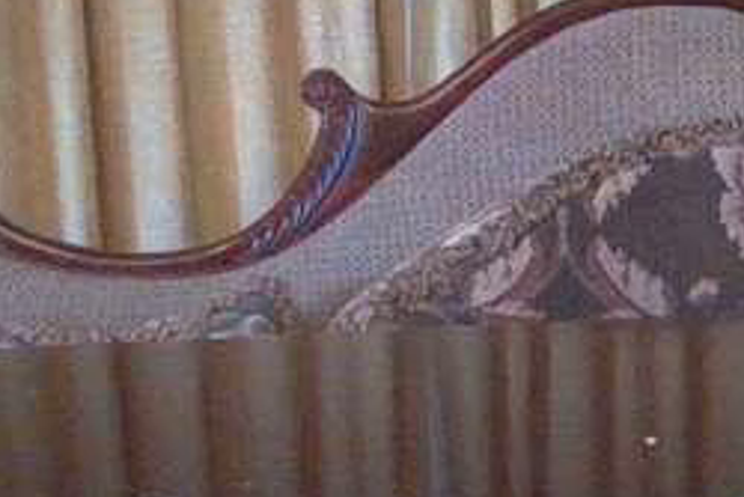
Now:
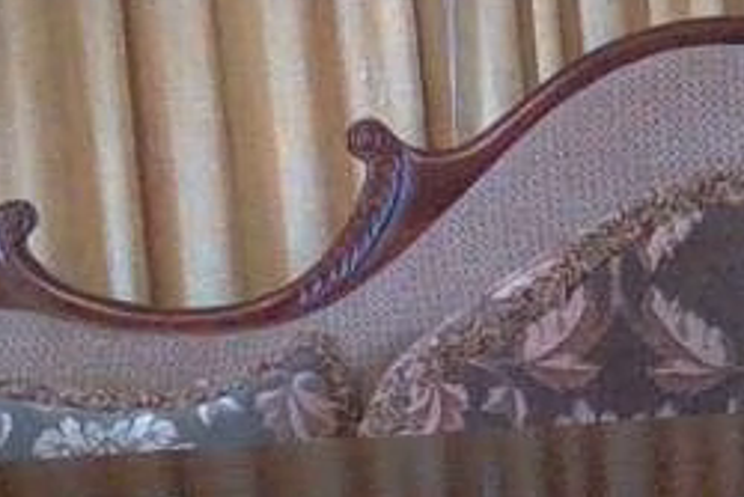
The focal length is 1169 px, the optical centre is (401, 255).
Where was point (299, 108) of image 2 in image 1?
[254, 60]
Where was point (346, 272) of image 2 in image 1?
[298, 220]
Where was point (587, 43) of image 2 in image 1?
[541, 1]
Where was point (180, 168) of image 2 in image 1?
[134, 118]
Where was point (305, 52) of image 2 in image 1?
[262, 5]
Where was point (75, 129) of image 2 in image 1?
[29, 76]
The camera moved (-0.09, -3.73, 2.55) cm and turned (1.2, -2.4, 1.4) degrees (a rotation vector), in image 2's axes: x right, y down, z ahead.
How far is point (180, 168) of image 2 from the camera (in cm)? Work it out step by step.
In image 1: (134, 118)
Lens distortion: small
Without the rotation = (134, 118) rotated by (-1.2, 2.4, -1.4) degrees = (183, 150)
Disparity in y = 150 − 168 = -18 px
Pixels from centre = 150 − 255 = -105 px
Depth = (focal length × move down − pixels from centre × move ahead) / disparity = (1169 × (-3.73) − (-105) × 2.55) / (-18) = (-4360.37 − (-267.75)) / (-18) = -4092.62 / (-18) = 227.4 cm
